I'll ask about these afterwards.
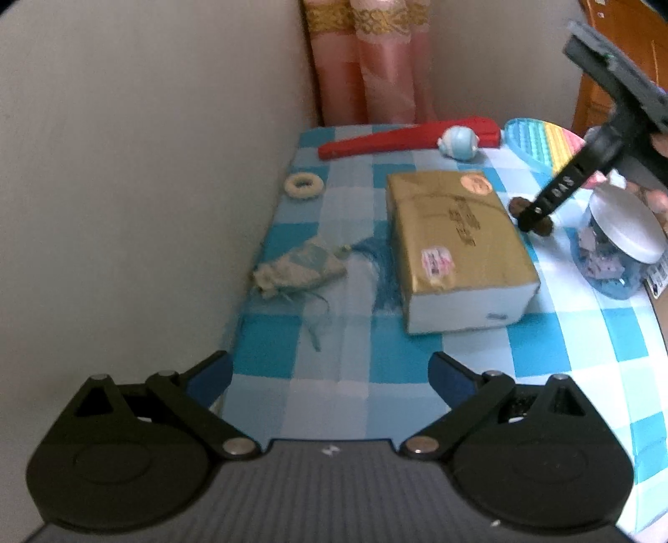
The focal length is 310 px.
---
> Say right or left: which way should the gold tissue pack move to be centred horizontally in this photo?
left
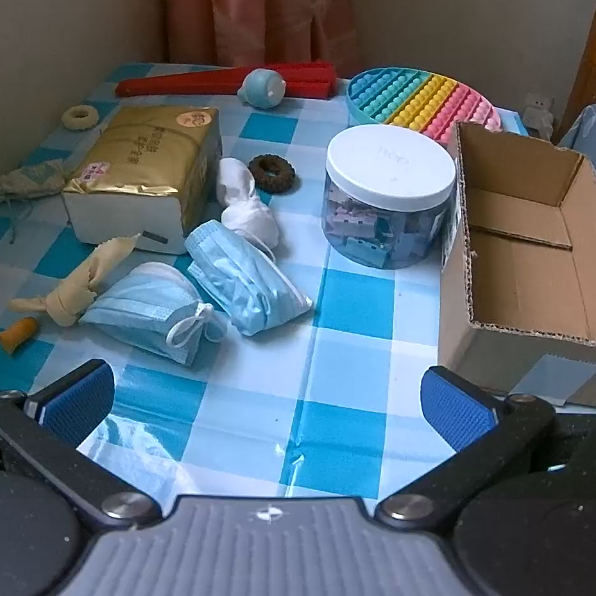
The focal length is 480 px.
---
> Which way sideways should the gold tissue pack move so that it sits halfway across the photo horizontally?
right
